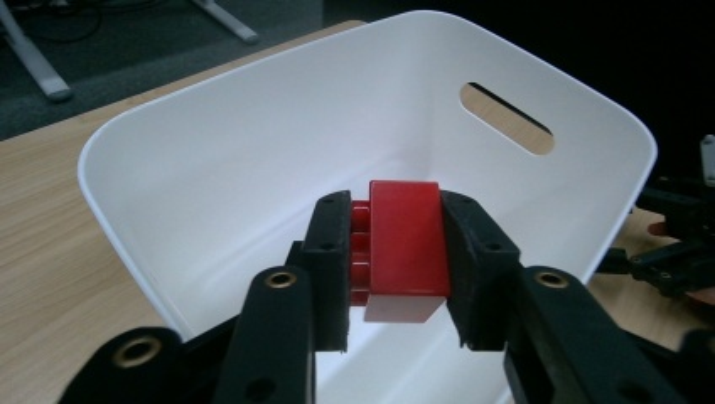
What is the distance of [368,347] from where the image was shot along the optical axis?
10.02 inches

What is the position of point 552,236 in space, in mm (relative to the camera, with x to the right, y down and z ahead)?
(141, 25, 265)

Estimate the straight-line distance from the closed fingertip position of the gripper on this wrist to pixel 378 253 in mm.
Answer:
20

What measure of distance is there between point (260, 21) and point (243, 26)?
0.15 meters

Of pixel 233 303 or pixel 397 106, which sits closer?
pixel 233 303

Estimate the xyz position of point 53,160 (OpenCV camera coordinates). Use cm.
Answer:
(-26.3, -3.6, 31.3)

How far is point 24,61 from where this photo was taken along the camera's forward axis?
126.8 cm

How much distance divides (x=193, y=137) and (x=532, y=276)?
0.18 metres

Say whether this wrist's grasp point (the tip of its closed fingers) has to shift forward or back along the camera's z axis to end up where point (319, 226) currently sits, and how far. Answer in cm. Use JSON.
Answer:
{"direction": "back", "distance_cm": 2.5}

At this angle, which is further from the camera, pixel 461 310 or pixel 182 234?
pixel 182 234

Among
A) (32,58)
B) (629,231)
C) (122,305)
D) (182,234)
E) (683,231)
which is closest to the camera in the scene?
(182,234)

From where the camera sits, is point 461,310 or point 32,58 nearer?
point 461,310

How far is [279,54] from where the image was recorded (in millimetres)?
202

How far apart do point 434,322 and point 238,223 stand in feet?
0.53

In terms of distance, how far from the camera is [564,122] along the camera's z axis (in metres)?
0.25

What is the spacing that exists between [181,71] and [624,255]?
155.9 centimetres

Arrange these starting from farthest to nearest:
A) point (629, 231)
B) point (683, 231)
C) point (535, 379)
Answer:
1. point (629, 231)
2. point (683, 231)
3. point (535, 379)

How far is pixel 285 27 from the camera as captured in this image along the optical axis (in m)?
1.75

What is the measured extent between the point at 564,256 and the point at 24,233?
37.3 centimetres

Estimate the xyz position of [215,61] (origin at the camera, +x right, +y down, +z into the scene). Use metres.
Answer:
(-0.588, -0.583, 1.499)

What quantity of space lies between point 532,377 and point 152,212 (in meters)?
0.19

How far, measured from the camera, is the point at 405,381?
0.24 metres

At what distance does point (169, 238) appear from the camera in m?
0.21

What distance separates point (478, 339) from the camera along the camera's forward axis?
8.0 cm

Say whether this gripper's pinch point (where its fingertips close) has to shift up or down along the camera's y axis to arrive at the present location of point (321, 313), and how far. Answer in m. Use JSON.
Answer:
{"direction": "down", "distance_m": 0.017}

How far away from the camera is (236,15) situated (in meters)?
1.75

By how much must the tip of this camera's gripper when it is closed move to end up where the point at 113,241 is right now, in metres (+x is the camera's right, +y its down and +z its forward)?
(-0.090, 0.005, 0.007)
